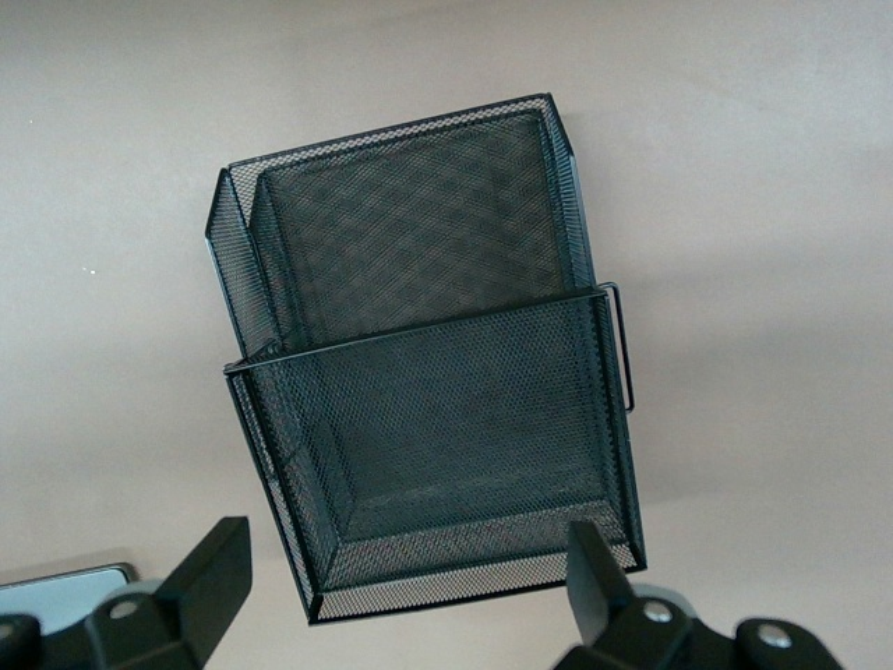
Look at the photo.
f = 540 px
hand lined up w/ the organizer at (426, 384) to within 42 mm? Answer: yes
Work out how far the organizer is from the camera's viewpoint. Answer: around 498 mm
